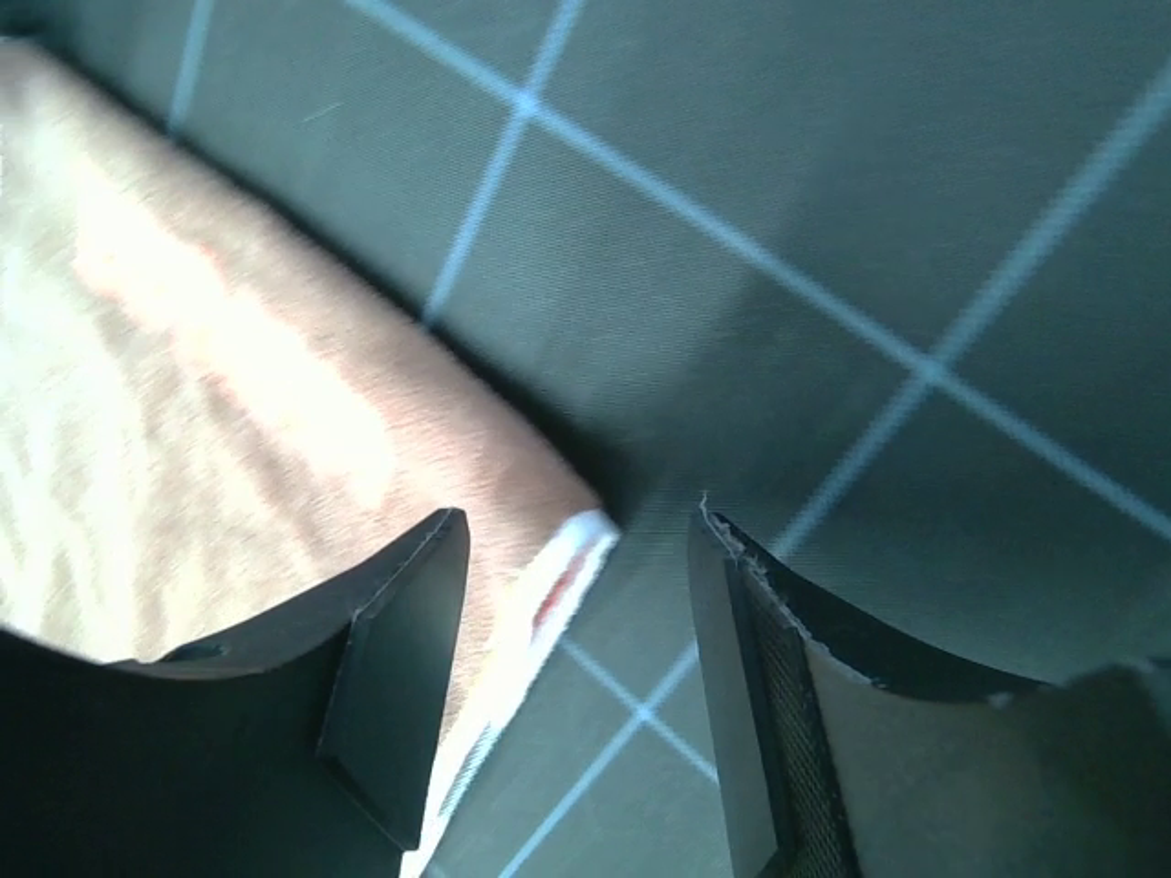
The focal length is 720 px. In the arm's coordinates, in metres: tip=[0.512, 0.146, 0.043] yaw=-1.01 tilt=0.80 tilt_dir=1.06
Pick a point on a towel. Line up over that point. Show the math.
Towel: at (225, 419)
Spot straight below the gripper: (608, 504)
Error right in the image: about -0.130 m
Error up in the image: about 0.008 m
Image right, in the arm's axes = (cos(yaw), sin(yaw)) = (cos(-1.01), sin(-1.01)) = (0.532, -0.847)
Image up, in the arm's axes = (-sin(yaw), cos(yaw)) = (0.847, 0.532)
Move = error right * image right + error up * image up = -0.130 * (0.532, -0.847) + 0.008 * (0.847, 0.532) = (-0.062, 0.114) m
Target = tip + move = (0.512, 0.146) + (-0.062, 0.114) = (0.450, 0.260) m
Length of the move = sqrt((-0.062)^2 + 0.114^2) = 0.130 m
Lined up before moving (within 0.02 m)? 0.130 >= 0.02, so no
